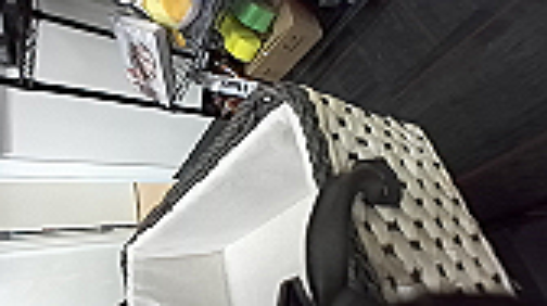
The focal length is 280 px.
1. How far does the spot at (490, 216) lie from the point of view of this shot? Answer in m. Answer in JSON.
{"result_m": 0.736}
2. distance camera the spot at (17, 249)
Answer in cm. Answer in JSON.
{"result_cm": 242.9}
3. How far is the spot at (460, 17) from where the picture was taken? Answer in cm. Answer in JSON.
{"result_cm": 81.5}
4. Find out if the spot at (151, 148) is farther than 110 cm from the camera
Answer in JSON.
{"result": true}
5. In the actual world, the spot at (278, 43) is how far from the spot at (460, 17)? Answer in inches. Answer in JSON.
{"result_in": 21.1}
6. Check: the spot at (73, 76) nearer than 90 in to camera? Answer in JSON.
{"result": true}
